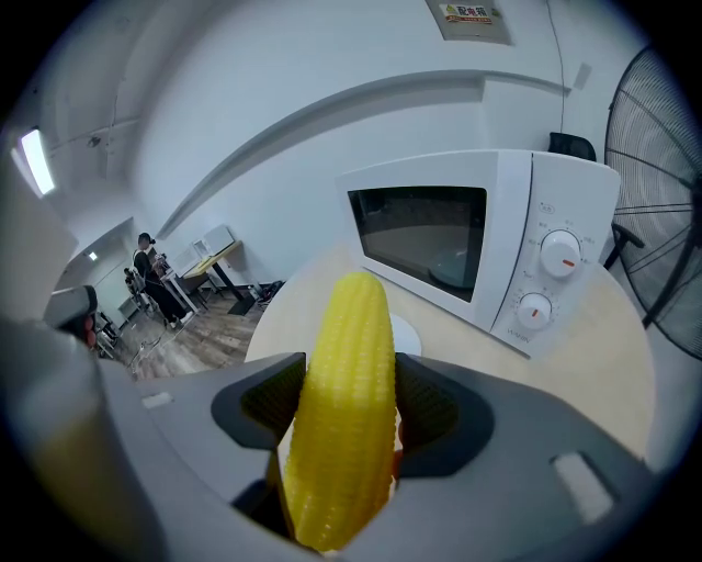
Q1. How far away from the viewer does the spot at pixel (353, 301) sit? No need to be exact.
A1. 0.09 m

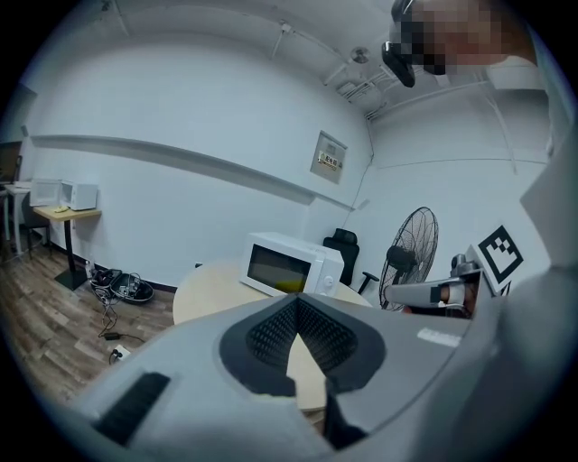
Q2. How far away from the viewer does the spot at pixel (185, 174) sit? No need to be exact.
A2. 1.08 m

